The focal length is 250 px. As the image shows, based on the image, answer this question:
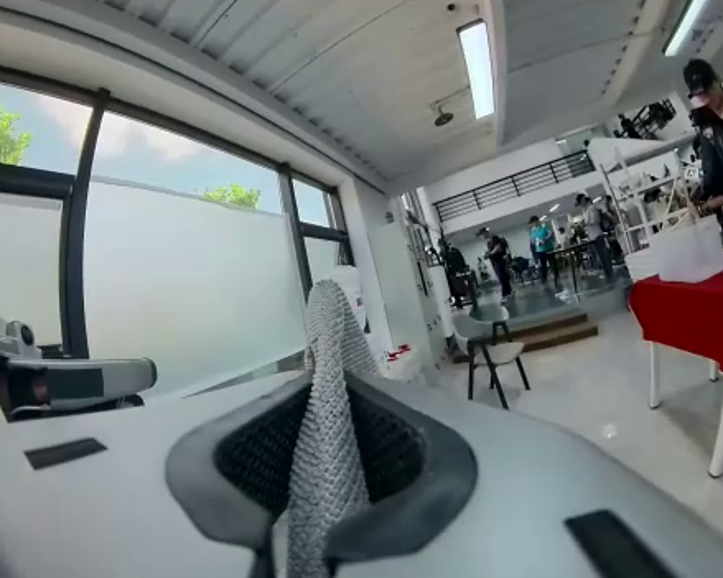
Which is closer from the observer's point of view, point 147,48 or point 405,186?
point 147,48

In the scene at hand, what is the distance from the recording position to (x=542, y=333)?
2.81 m

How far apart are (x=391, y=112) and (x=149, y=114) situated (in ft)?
7.31

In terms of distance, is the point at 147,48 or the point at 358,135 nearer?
the point at 147,48

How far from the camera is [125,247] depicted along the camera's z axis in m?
0.98

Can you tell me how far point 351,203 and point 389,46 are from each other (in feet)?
5.86

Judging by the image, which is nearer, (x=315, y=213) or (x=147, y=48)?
(x=147, y=48)

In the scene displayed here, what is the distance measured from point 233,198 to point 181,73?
976 millimetres

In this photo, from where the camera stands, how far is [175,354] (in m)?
1.18

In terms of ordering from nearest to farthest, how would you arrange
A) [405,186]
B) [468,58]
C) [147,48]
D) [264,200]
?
[147,48]
[468,58]
[264,200]
[405,186]

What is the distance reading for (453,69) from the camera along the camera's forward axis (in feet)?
5.65

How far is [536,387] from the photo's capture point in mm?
1908

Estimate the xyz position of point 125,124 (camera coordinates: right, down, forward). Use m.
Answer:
(-1.470, -0.989, 0.938)

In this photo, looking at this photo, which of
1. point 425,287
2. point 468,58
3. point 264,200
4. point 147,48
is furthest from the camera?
point 425,287

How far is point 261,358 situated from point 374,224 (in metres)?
2.17

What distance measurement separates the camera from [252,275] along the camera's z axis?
1.76 metres

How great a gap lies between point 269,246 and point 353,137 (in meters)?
1.64

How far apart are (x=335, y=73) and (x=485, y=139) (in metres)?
2.57

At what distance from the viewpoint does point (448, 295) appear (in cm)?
369.6

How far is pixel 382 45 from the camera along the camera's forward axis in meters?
1.35

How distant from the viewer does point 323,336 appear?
105 mm

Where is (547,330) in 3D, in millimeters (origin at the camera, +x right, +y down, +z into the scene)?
(2330, 574, 2826)

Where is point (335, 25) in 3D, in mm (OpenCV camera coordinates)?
(-127, -1742, 1109)
